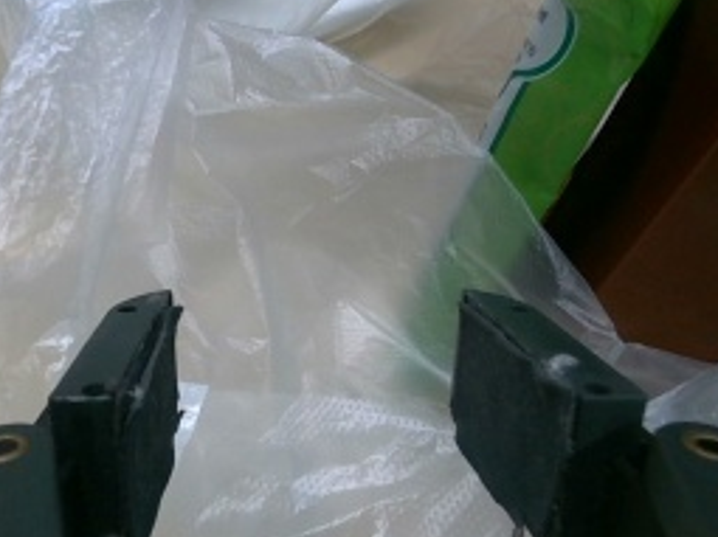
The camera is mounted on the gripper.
Compute the norm of the vector from the spot at pixel (426,518) to the spot at pixel (71,397). Reply in plain English. -> In the real scene, the spot at pixel (426,518) and the spot at pixel (71,397) are separated by 13.6 cm, point to point.
Compute the norm of the vector from the spot at pixel (620,456) to the spot at pixel (640,178). Reply in plain English. -> In the real scene, the spot at pixel (620,456) and the spot at pixel (640,178) are separated by 8.2 cm, point to point.
Compute the norm of the vector from the spot at pixel (660,85) to the spot at pixel (221,395). Reply in plain English. -> In the real scene, the spot at pixel (660,85) and the spot at pixel (221,395) are separated by 14.3 cm, point to point.
What's the distance to the spot at pixel (502,127) from the camera position? Reply in plain English. -> The spot at pixel (502,127) is at a depth of 13.7 cm.
Say the depth of the spot at pixel (620,456). Reply in plain English. -> The distance between the camera and the spot at pixel (620,456) comes out to 7.6 cm.
Would the spot at pixel (426,518) be more than 8 cm from the camera in this shot? -> yep
Which is more close to camera, the spot at pixel (71,397) or the spot at pixel (221,395)? Reply in plain English. -> Between the spot at pixel (221,395) and the spot at pixel (71,397), the nearer to the camera turns out to be the spot at pixel (71,397).
